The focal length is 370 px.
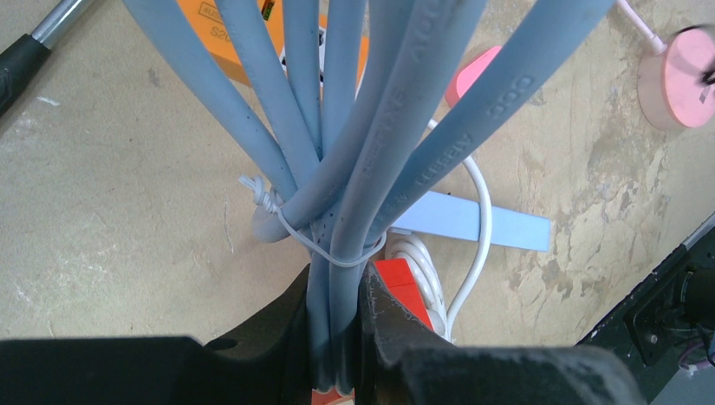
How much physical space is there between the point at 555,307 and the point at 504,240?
0.12 m

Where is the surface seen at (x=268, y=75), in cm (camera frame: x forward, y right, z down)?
(7.7, -1.8, -2.6)

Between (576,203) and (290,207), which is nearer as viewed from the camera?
(290,207)

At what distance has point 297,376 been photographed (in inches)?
3.19

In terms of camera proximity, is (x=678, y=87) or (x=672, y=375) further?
(x=672, y=375)

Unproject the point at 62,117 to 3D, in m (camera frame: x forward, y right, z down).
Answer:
(0.204, -0.161, -0.046)

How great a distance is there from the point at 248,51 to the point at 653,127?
1.580 ft

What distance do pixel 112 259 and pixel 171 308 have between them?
44 mm

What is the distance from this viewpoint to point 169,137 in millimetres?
224

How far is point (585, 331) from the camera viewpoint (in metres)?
0.37

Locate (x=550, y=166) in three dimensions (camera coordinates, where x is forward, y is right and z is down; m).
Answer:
(0.345, 0.181, -0.034)

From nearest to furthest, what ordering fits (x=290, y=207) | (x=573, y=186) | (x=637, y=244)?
(x=290, y=207) → (x=573, y=186) → (x=637, y=244)

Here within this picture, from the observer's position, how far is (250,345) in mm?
74

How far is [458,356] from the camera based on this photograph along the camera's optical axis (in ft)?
0.11

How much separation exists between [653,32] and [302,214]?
1.497ft

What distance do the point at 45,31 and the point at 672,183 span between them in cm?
57.7

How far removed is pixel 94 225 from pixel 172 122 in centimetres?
7.3

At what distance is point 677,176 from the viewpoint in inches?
16.69

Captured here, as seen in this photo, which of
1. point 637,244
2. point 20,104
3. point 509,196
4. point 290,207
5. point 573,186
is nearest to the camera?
point 290,207

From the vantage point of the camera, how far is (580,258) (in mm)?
366

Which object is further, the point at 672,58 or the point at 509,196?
the point at 672,58

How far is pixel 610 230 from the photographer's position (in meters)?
0.38

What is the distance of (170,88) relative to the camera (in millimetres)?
223
